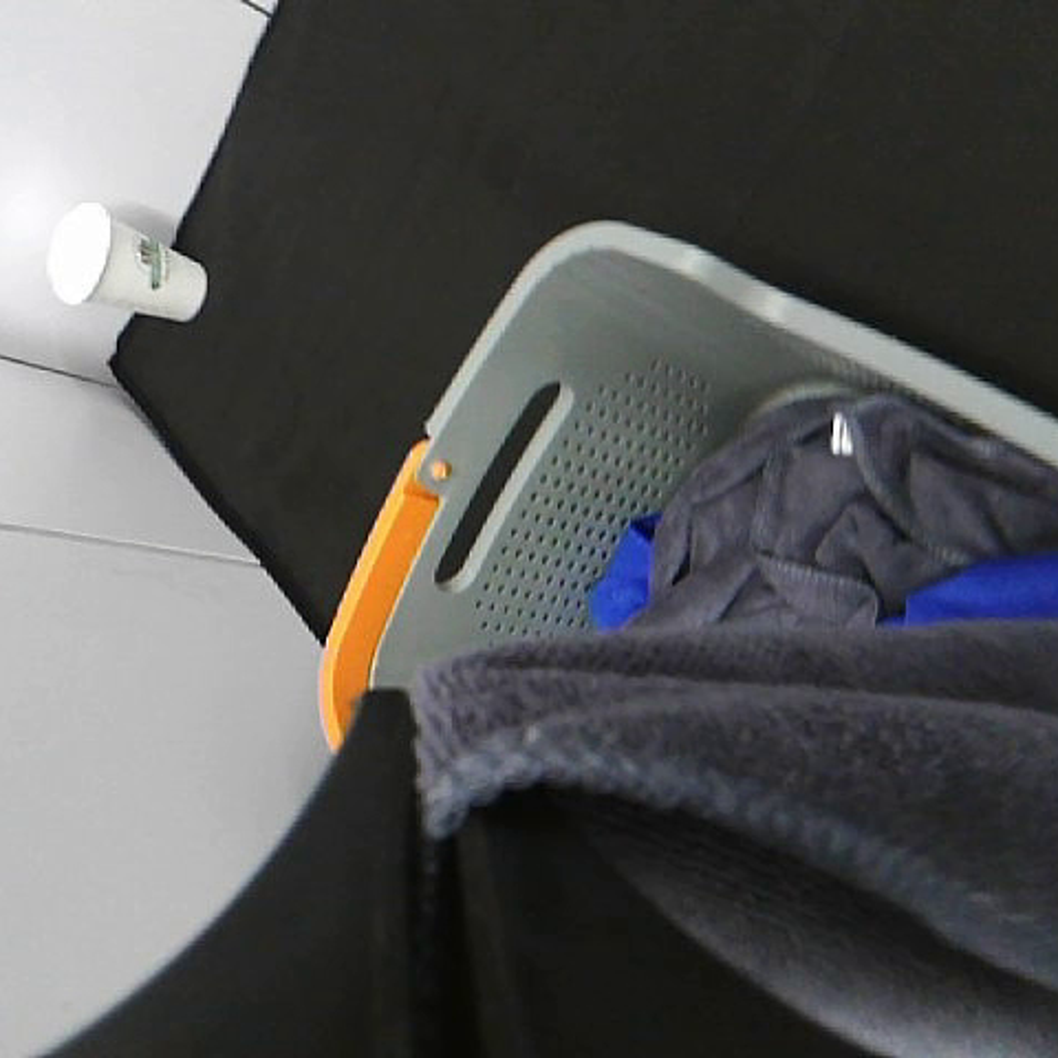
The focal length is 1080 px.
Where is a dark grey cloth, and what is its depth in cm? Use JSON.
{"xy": [836, 519], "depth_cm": 46.8}
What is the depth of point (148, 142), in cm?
102.8
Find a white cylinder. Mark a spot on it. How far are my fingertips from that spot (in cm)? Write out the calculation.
Where the fingertips would meet: pixel (412, 766), depth ≈ 12.1 cm
White cylinder: pixel (120, 258), depth ≈ 96.9 cm
Forward = object depth - fingertip depth = 96.9 - 12.1 = 84.8 cm
Right of the fingertips ≈ -26.0 cm
Down from the fingertips ≈ -22.9 cm
Total distance = sqrt(forward^2 + right^2 + down^2) = sqrt(84.8^2 + (-26.0)^2 + (-22.9)^2) = 91.6 cm
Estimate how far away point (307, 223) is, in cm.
93.7
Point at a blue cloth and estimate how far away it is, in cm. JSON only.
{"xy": [1012, 583], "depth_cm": 41.9}
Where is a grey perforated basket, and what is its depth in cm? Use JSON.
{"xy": [594, 441], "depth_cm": 51.4}
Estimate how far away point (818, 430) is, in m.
0.49
